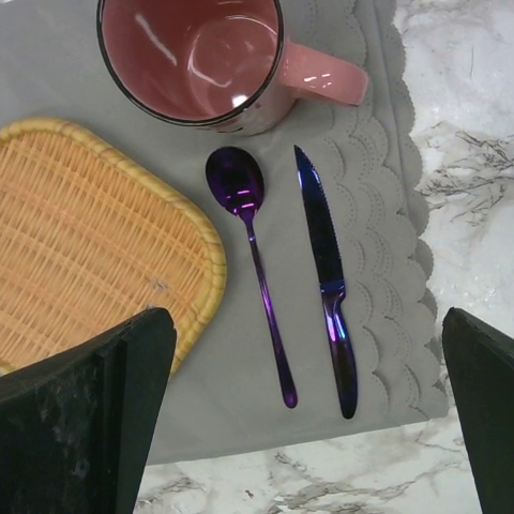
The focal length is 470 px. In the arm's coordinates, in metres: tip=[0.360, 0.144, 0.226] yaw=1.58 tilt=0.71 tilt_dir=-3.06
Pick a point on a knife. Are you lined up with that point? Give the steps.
Knife: at (321, 230)
Spot straight below the gripper: (333, 239)
Error right in the picture ≈ -0.009 m
Error up in the picture ≈ 0.007 m
Picture right, in the arm's axes = (cos(yaw), sin(yaw)) = (cos(1.58), sin(1.58)) = (-0.009, 1.000)
Picture up, in the arm's axes = (-sin(yaw), cos(yaw)) = (-1.000, -0.009)
Move = error right × picture right + error up × picture up = -0.009 × (-0.009, 1.000) + 0.007 × (-1.000, -0.009) = (-0.007, -0.009) m
Goal = tip + move = (0.360, 0.144) + (-0.007, -0.009) = (0.353, 0.135) m
Distance to move = √((-0.007)² + (-0.009)²) = 0.011 m
Lined up (within 0.02 m)? 0.011 < 0.02, so yes
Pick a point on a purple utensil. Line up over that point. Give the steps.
Purple utensil: at (233, 170)
Spot straight below the gripper: (333, 239)
Error right in the picture ≈ -0.067 m
Error up in the picture ≈ 0.051 m
Picture right, in the arm's axes = (cos(yaw), sin(yaw)) = (cos(1.58), sin(1.58)) = (-0.009, 1.000)
Picture up, in the arm's axes = (-sin(yaw), cos(yaw)) = (-1.000, -0.009)
Move = error right × picture right + error up × picture up = -0.067 × (-0.009, 1.000) + 0.051 × (-1.000, -0.009) = (-0.050, -0.067) m
Goal = tip + move = (0.360, 0.144) + (-0.050, -0.067) = (0.310, 0.077) m
Distance to move = √((-0.050)² + (-0.067)²) = 0.084 m
Lined up before moving (within 0.02 m)? 0.084 ≥ 0.02, so no
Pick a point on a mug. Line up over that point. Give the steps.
Mug: at (208, 66)
Spot straight below the gripper: (333, 239)
Error right in the picture ≈ -0.085 m
Error up in the picture ≈ 0.122 m
Picture right, in the arm's axes = (cos(yaw), sin(yaw)) = (cos(1.58), sin(1.58)) = (-0.009, 1.000)
Picture up, in the arm's axes = (-sin(yaw), cos(yaw)) = (-1.000, -0.009)
Move = error right × picture right + error up × picture up = -0.085 × (-0.009, 1.000) + 0.122 × (-1.000, -0.009) = (-0.121, -0.086) m
Goal = tip + move = (0.360, 0.144) + (-0.121, -0.086) = (0.239, 0.058) m
Distance to move = √((-0.121)² + (-0.086)²) = 0.148 m
Lined up before moving (within 0.02 m)? 0.148 ≥ 0.02, so no
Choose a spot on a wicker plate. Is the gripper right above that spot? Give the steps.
Wicker plate: at (72, 243)
Spot straight below the gripper: (333, 239)
Error right in the picture ≈ -0.198 m
Error up in the picture ≈ -0.001 m
Picture right, in the arm's axes = (cos(yaw), sin(yaw)) = (cos(1.58), sin(1.58)) = (-0.009, 1.000)
Picture up, in the arm's axes = (-sin(yaw), cos(yaw)) = (-1.000, -0.009)
Move = error right × picture right + error up × picture up = -0.198 × (-0.009, 1.000) + (-0.001) × (-1.000, -0.009) = (0.003, -0.198) m
Goal = tip + move = (0.360, 0.144) + (0.003, -0.198) = (0.363, -0.054) m
Distance to move = √(0.003² + (-0.198)²) = 0.198 m
Lined up (within 0.02 m)? 0.198 ≥ 0.02, so no
